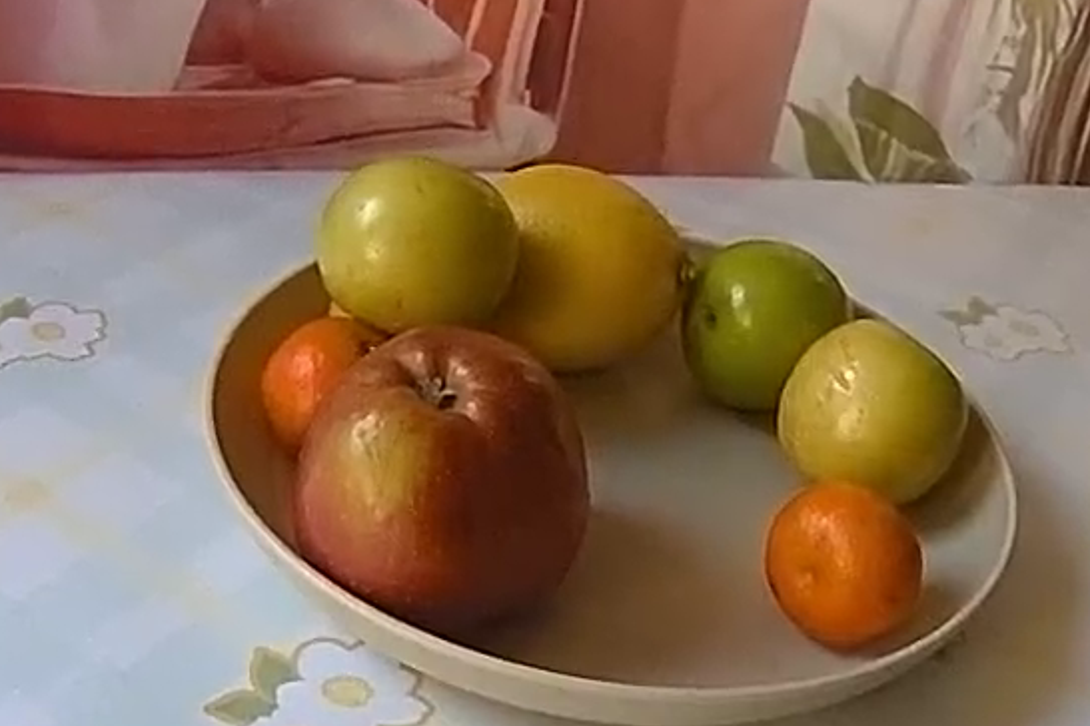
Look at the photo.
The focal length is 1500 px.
which nearer the pale plate or the red apple at pixel [440, 491]:
the red apple
the lemon at pixel [595, 274] to the pale plate at pixel [661, 625] dist:
0.097 m
the red apple at pixel [440, 491] breadth:
0.060 m
